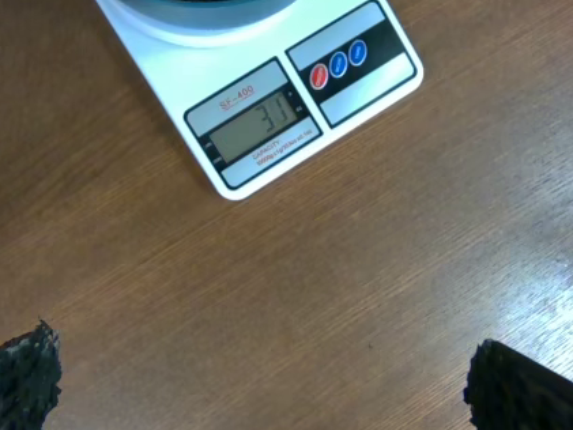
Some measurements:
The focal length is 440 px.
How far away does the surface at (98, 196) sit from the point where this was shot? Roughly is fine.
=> 28 centimetres
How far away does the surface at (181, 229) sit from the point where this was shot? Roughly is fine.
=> 28 centimetres
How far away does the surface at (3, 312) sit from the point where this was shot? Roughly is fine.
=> 27 centimetres
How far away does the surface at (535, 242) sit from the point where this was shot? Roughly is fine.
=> 30 centimetres
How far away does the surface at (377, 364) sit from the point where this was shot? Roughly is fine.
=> 29 centimetres
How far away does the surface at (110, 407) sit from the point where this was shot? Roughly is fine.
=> 27 centimetres
